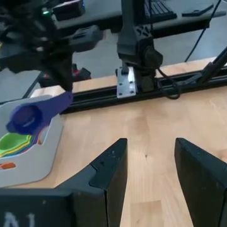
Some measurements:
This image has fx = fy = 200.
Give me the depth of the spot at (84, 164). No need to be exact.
403 mm
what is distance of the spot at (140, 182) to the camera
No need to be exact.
340 mm
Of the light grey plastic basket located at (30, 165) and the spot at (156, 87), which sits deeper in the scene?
the spot at (156, 87)
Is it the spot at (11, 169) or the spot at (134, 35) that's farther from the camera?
the spot at (134, 35)
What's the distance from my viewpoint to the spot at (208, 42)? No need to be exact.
2736 mm
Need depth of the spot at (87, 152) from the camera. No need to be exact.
428 mm
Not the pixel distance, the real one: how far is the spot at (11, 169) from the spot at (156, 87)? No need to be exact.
365 mm
